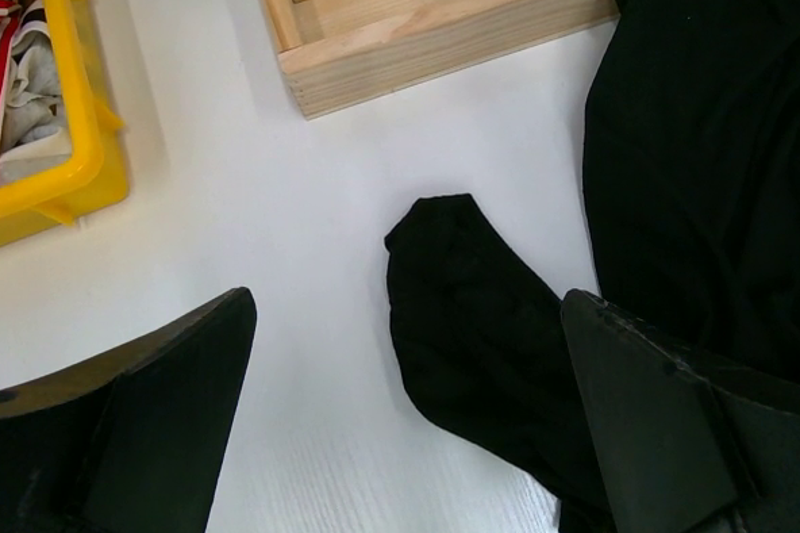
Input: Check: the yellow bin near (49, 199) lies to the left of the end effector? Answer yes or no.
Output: yes
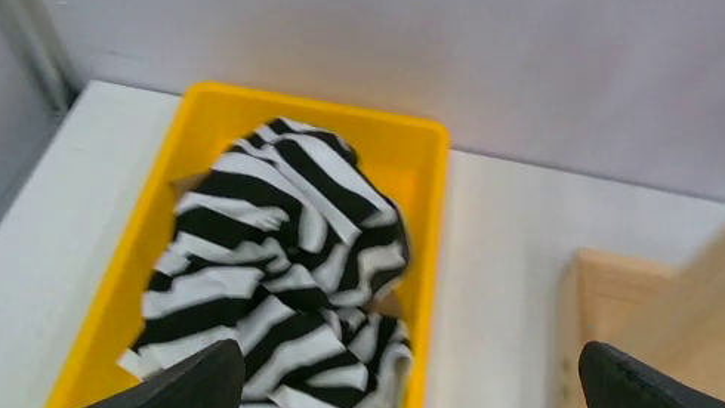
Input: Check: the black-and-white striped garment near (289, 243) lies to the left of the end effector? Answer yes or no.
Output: yes
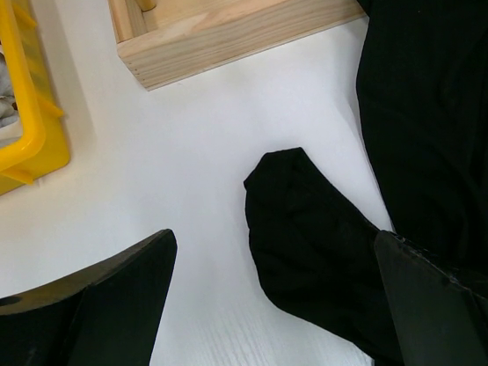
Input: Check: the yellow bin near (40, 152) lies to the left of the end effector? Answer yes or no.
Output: yes
